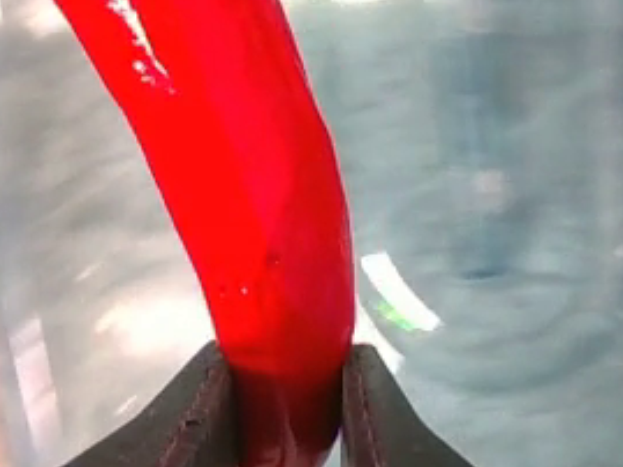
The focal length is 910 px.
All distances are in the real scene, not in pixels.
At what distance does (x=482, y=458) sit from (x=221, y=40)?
220 millimetres

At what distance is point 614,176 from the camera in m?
0.27

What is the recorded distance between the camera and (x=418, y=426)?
0.10m

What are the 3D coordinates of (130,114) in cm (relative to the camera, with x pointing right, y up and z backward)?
(-2.2, 1.5, -11.3)

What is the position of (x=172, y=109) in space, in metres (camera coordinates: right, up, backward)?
(-0.017, 0.015, -0.110)

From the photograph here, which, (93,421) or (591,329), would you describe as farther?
(93,421)

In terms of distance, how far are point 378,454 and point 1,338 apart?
280 millimetres

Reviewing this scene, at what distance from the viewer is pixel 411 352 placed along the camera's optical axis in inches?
11.68

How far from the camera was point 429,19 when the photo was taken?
277 mm

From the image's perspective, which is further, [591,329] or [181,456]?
[591,329]

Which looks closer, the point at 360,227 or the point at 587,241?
the point at 587,241

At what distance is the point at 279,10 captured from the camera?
0.12m

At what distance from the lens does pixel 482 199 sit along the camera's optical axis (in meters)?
0.28

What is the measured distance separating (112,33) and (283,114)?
0.02 m

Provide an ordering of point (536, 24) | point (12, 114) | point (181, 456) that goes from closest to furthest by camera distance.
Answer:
point (181, 456), point (536, 24), point (12, 114)

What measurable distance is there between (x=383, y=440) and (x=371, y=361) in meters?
0.03

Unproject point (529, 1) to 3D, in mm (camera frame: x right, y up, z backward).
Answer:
(64, 68, -267)

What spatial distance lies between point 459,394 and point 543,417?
0.089ft

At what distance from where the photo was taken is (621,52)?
0.26m

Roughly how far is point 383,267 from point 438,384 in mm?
43

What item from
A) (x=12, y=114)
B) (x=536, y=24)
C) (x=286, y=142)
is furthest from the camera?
(x=12, y=114)

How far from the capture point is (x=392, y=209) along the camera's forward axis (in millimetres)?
290

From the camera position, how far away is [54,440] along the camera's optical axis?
1.136ft
